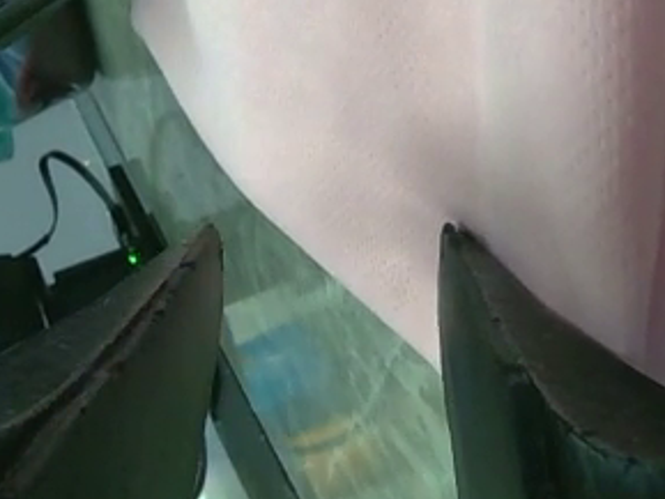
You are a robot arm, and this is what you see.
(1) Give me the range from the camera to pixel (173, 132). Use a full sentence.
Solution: From the lens, pixel (173, 132) is about 39.5 centimetres away.
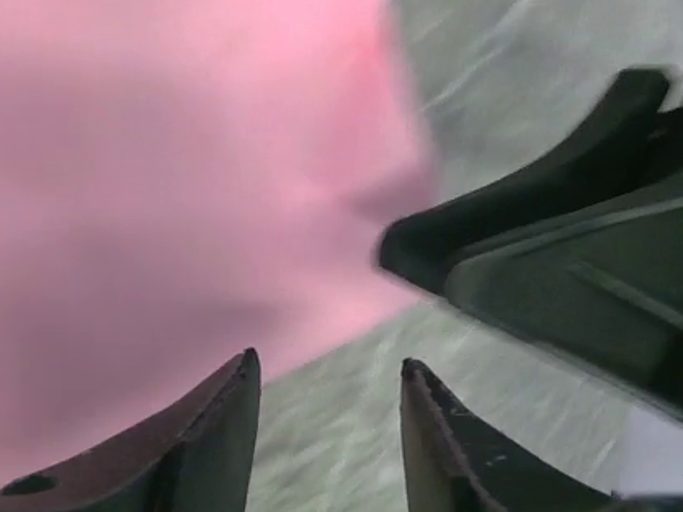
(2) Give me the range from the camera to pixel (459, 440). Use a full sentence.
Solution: From the lens, pixel (459, 440) is about 9.3 centimetres away.
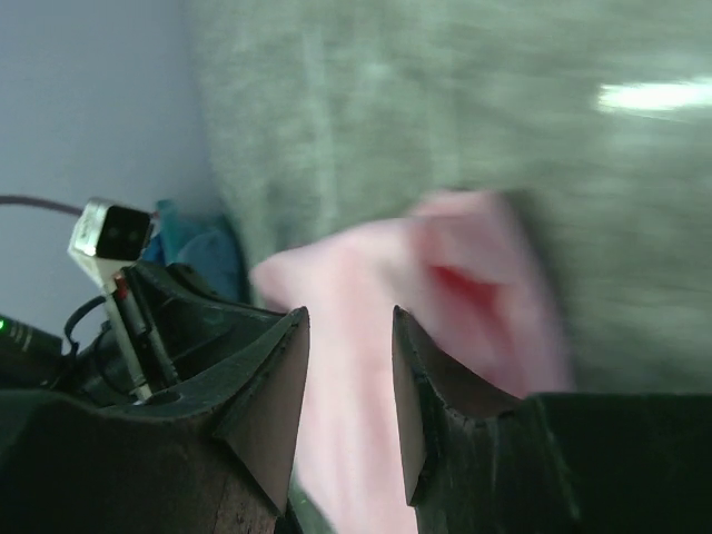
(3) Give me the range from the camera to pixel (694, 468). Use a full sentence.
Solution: From the lens, pixel (694, 468) is about 3.0 centimetres away.
